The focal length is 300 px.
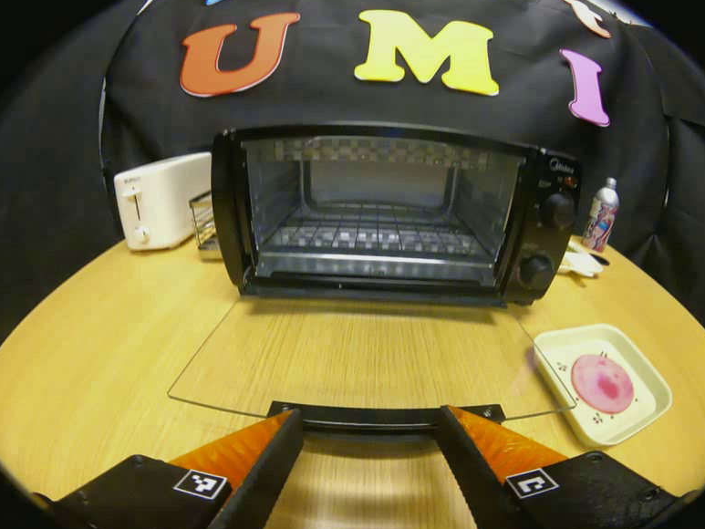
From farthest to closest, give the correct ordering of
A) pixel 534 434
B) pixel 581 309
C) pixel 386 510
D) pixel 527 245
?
pixel 581 309, pixel 527 245, pixel 534 434, pixel 386 510

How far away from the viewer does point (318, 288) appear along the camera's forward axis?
27.7 centimetres

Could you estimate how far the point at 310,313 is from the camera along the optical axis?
0.274 meters

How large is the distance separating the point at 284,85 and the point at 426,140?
52.6 centimetres

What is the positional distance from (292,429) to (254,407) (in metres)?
0.069

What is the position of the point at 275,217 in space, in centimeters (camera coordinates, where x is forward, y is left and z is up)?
(32.0, 8.7, 6.1)

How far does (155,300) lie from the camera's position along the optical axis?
0.935 ft

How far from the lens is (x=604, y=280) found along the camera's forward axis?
1.203 ft

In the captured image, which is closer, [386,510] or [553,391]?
[386,510]

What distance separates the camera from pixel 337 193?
426 millimetres

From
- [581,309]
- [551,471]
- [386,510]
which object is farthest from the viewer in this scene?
[581,309]

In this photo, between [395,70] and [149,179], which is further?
[395,70]

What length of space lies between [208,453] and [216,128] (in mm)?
707

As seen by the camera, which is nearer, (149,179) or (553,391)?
(553,391)

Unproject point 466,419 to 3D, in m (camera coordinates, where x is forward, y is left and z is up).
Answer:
(0.115, -0.055, -0.085)

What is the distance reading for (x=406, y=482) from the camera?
0.124m

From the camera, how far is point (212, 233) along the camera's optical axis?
1.264 ft

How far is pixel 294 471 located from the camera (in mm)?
130

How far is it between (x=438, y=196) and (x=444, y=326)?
24.3cm

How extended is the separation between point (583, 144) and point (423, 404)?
85.2 centimetres

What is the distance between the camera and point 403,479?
0.126m

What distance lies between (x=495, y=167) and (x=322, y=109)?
18.93 inches

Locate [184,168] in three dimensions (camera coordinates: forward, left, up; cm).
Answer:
(39.4, 27.3, 18.3)
